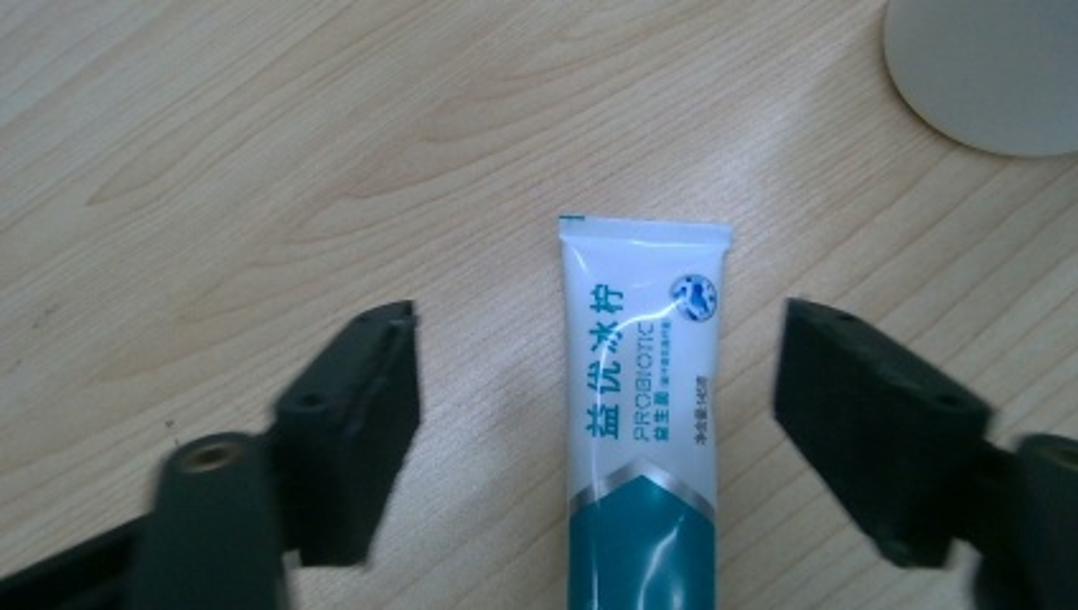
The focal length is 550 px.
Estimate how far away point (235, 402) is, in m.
0.161
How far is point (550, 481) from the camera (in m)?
0.147
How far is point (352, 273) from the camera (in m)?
0.165
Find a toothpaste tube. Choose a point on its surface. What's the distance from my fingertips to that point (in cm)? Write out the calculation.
Where the fingertips would meet: at (586, 341), depth ≈ 11.4 cm
Toothpaste tube: at (641, 265), depth ≈ 14.3 cm
Forward = object depth - fingertip depth = 14.3 - 11.4 = 2.9 cm
Right of the fingertips ≈ 1.7 cm
Down from the fingertips ≈ -1.8 cm
Total distance = √(forward² + right² + down²) = √(2.9² + 1.7² + (-1.8)²) = 3.8 cm
